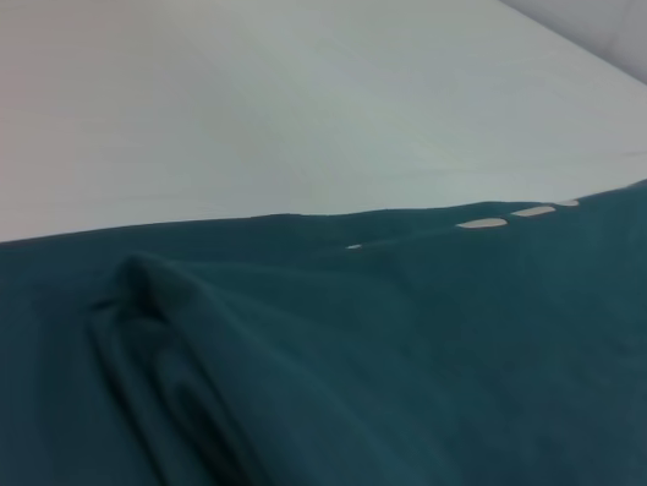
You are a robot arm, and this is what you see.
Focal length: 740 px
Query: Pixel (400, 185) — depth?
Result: about 46.9 centimeters
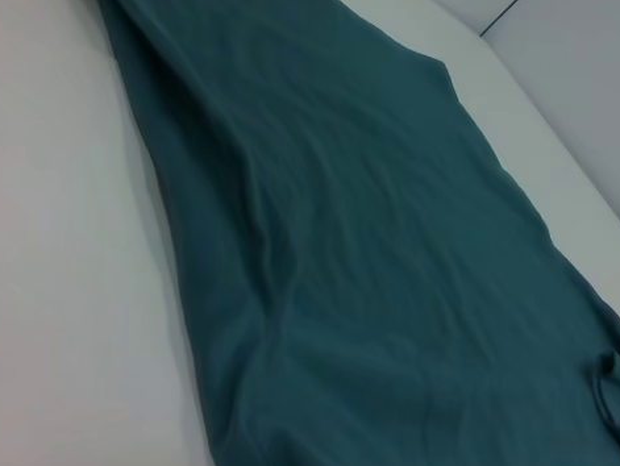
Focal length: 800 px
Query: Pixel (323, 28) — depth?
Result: about 66.9 centimeters
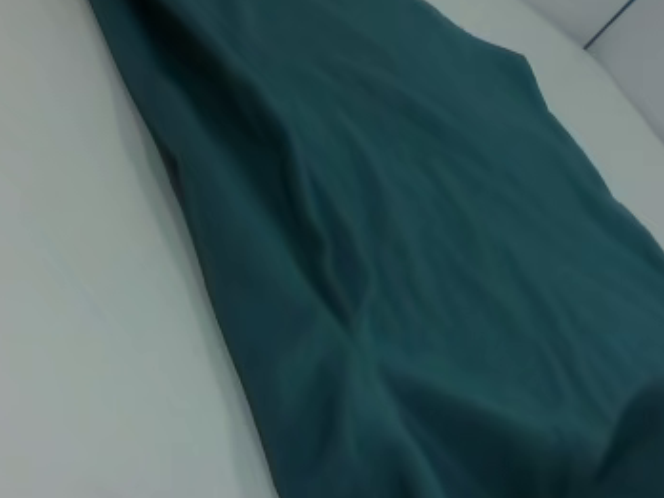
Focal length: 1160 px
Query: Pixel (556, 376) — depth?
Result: about 45.3 centimeters
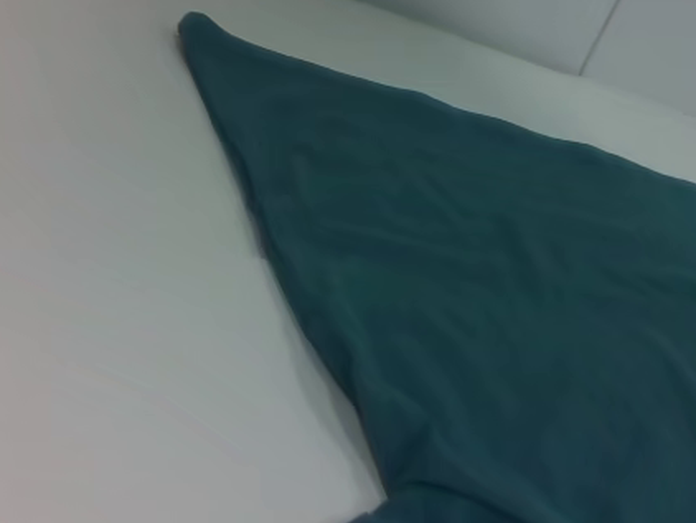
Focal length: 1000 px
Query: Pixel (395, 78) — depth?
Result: about 74.8 centimeters
